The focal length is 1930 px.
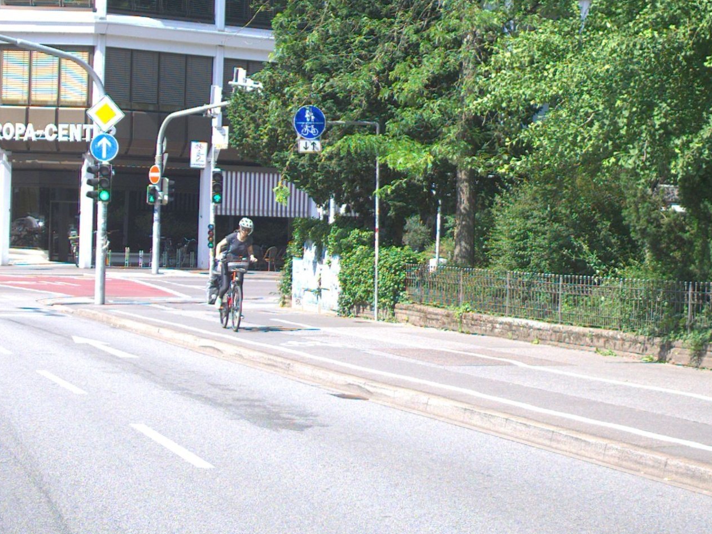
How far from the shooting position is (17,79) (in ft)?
210

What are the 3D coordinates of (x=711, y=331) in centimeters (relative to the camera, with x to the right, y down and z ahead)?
(423, 76, 2304)

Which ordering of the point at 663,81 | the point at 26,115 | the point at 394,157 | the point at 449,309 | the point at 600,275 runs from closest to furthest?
the point at 663,81
the point at 600,275
the point at 449,309
the point at 394,157
the point at 26,115

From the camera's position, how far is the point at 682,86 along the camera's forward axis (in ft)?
69.4

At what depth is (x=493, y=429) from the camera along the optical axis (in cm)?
1664

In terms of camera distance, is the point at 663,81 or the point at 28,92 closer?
the point at 663,81

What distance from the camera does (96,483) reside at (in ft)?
39.1

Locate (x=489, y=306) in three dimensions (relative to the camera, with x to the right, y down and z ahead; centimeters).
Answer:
(212, 63, 3076)

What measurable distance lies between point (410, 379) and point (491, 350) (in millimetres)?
5473

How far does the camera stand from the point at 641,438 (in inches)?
582

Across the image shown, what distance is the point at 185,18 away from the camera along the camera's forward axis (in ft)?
213

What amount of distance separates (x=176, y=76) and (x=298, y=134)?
27.6 meters

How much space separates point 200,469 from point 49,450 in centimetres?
142

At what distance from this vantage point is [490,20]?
31547 mm

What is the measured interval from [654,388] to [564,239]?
9175mm

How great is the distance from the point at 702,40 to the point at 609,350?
608cm

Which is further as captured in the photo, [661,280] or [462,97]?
[462,97]

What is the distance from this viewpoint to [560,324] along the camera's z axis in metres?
27.4

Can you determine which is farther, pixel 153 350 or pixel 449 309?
pixel 449 309

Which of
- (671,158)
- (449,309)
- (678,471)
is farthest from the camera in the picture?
(449,309)

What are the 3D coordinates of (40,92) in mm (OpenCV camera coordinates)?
(-10407, -5719, 63704)

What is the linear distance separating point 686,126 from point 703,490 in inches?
388

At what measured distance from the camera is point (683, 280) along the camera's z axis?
24.4 meters
